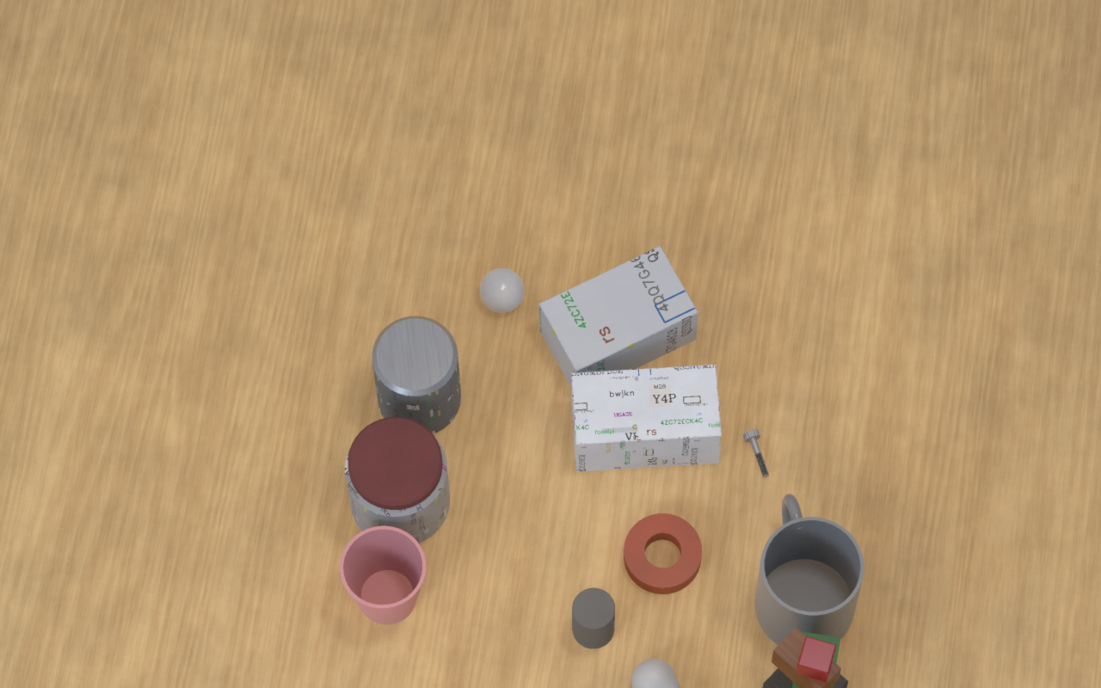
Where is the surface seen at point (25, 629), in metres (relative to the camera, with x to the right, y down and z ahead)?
(-0.455, 0.248, 3.250)

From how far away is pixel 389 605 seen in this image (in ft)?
10.397

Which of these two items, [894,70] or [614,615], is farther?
[894,70]

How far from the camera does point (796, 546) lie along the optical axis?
127.11 inches

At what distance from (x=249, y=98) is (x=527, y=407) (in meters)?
0.395

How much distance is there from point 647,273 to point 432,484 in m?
0.284

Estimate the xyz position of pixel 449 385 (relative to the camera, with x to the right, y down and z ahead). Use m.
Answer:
(-0.087, 0.036, 3.231)

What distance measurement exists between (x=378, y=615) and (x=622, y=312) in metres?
0.342

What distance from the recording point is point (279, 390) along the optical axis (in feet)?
10.922

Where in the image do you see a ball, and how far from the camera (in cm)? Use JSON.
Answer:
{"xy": [501, 290], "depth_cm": 332.1}

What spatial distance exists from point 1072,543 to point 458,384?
1.813ft

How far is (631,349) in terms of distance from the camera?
10.772 ft

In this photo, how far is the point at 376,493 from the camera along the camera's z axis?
317.8 centimetres

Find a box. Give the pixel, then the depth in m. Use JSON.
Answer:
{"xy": [646, 418], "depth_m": 3.240}

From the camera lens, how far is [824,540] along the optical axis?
3.208 meters

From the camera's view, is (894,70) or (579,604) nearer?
(579,604)

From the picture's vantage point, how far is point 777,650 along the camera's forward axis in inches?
122.25

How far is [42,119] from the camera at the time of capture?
3426 millimetres
